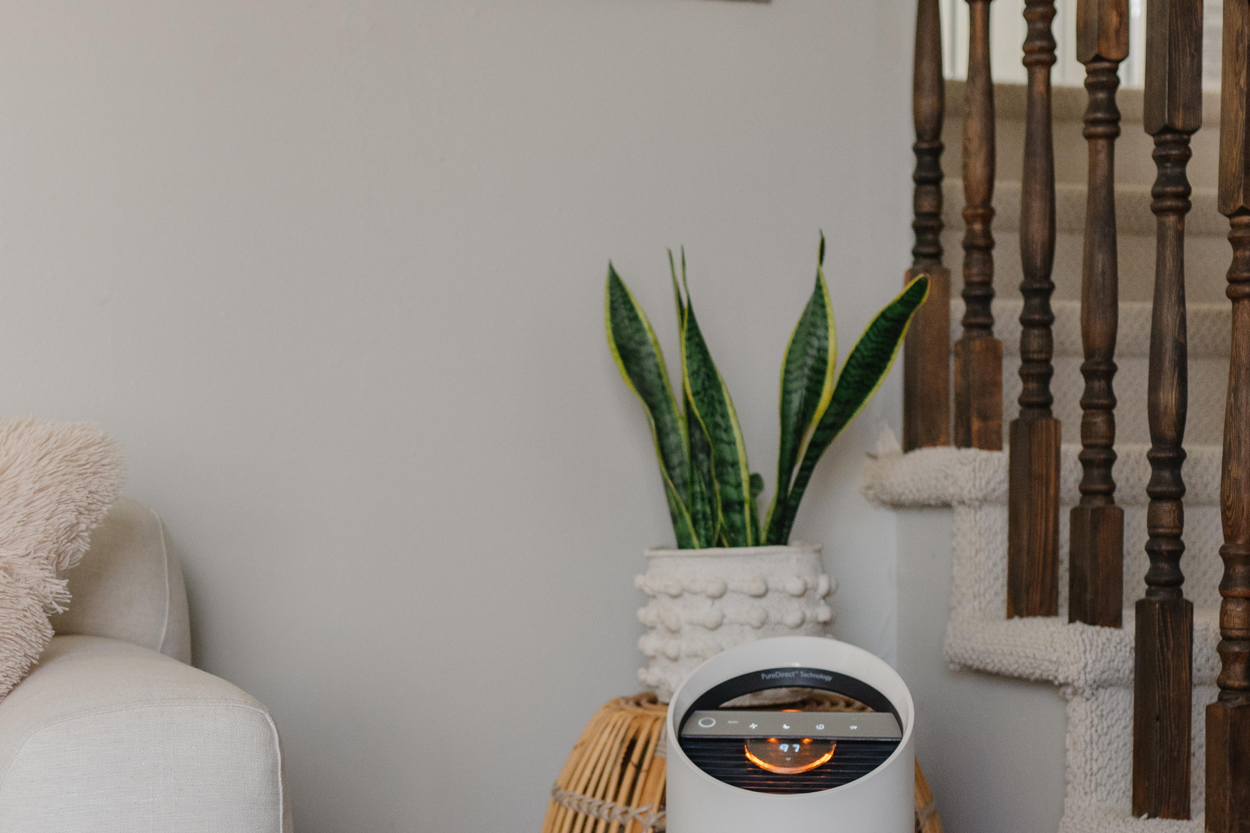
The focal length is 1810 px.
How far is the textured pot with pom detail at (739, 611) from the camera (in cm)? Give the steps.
Opposite edges: (636, 616), (832, 614)
Real span ≈ 22.5 cm
Span in the image = √((832 - 636)² + (616 - 614)²) = 196 px
Depth = focal length · real span / span in the image = 1810 · 22.5 / 196 = 207.8 cm
